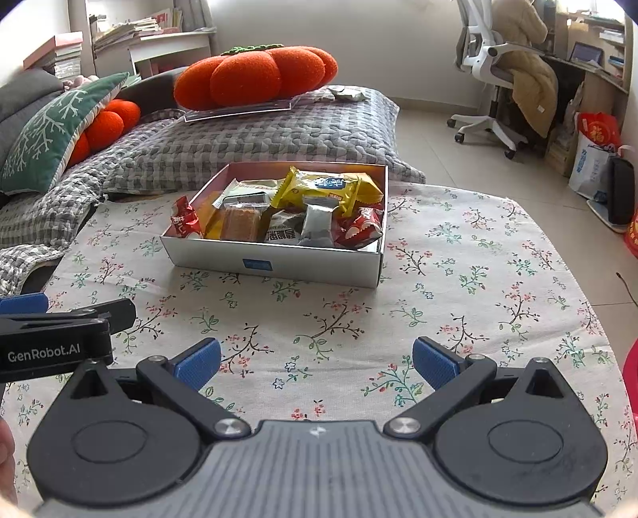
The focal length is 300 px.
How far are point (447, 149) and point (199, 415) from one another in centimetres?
170.0

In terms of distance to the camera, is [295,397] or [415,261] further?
[415,261]

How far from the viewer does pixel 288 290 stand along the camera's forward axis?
0.303m

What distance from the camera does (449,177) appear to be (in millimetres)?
1175

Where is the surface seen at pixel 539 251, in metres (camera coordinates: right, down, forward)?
(0.317, -0.029, 0.333)

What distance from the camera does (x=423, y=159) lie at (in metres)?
1.307

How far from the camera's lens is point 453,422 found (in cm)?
5.4

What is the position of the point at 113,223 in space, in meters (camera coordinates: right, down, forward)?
(-0.354, -0.083, 0.426)

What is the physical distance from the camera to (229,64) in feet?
1.463

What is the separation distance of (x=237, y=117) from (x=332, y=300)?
1.537 feet

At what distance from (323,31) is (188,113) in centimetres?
175.1

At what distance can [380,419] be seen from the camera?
0.670 feet

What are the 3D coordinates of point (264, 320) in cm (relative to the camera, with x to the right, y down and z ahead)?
(-4.9, 4.7, 27.9)

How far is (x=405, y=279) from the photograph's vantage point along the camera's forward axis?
308 millimetres

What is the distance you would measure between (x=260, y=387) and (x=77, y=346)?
0.163 metres

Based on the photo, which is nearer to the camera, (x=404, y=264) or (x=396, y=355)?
(x=396, y=355)

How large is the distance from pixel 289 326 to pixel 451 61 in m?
2.398

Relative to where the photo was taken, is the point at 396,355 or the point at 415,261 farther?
the point at 415,261

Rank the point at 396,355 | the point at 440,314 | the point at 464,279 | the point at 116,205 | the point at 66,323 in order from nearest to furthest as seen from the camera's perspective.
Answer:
the point at 66,323, the point at 396,355, the point at 440,314, the point at 464,279, the point at 116,205

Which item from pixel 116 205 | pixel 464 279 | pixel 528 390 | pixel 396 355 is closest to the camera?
pixel 528 390

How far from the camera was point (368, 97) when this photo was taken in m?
0.674

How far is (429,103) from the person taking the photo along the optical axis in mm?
1932

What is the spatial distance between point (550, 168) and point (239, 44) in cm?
228.5
